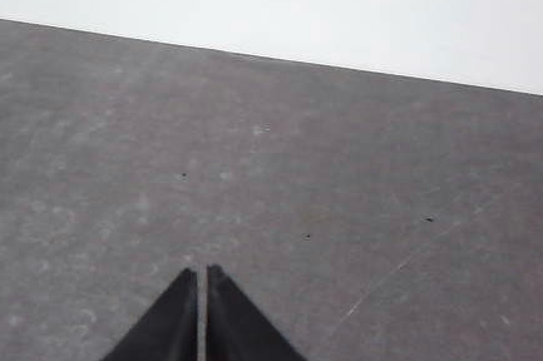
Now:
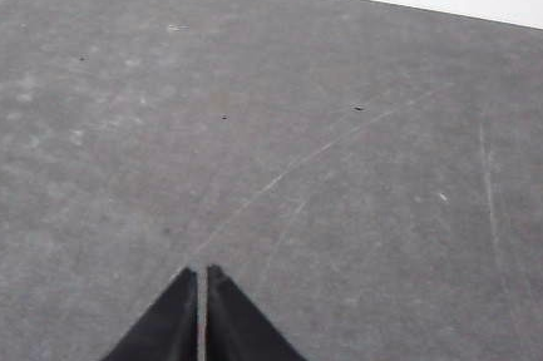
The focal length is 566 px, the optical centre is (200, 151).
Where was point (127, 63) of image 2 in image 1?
[221, 176]
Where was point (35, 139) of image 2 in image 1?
[155, 266]
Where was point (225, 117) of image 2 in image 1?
[309, 235]
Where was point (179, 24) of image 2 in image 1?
[264, 126]
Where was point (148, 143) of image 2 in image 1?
[246, 267]
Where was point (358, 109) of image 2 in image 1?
[429, 220]
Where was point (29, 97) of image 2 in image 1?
[145, 220]
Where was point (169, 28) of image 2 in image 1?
[255, 131]
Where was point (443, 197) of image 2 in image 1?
[505, 321]
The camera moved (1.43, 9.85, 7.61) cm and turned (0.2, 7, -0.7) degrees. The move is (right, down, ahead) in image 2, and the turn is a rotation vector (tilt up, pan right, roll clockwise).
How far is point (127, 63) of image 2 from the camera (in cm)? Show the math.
In image 1: (221, 176)
Lens distortion: small
Without the rotation = (221, 176) rotated by (-0.2, -7, 0.7) degrees = (151, 178)
Shift in y = 178 - 63 = 115 px
Pixels from centre = 178 - 151 = 27 px
Depth = (focal length * move down - pixels from centre * move ahead) / shift = (566 * 9.85 - 27 * 7.61) / 115 = (5575.1 - 205.47) / 115 = 5369.63 / 115 = 46.7 cm
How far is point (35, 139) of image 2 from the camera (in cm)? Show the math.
In image 1: (155, 266)
Lens distortion: small
Without the rotation = (155, 266) rotated by (-0.2, -7, 0.7) degrees = (83, 269)
Shift in y = 269 - 139 = 130 px
Pixels from centre = 269 - 151 = 118 px
Depth = (focal length * move down - pixels from centre * move ahead) / shift = (566 * 9.85 - 118 * 7.61) / 130 = (5575.1 - 897.98) / 130 = 4677.12 / 130 = 36.0 cm
